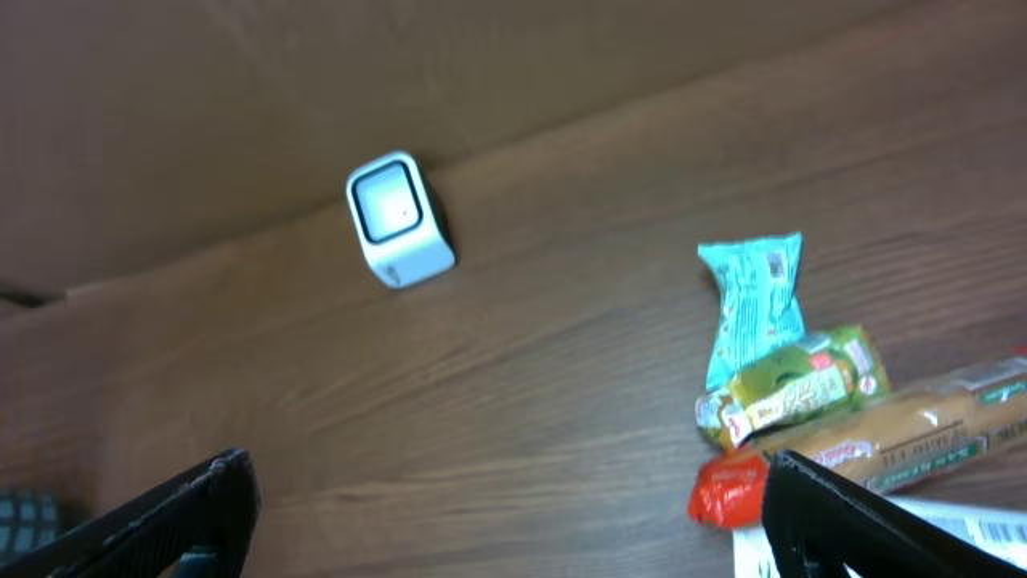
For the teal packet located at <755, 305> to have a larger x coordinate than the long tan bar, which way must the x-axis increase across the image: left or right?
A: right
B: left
B
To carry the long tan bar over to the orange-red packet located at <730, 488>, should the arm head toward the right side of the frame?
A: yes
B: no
B
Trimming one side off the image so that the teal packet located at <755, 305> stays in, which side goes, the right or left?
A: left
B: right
A
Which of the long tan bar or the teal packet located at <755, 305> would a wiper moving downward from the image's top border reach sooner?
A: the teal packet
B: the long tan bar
A
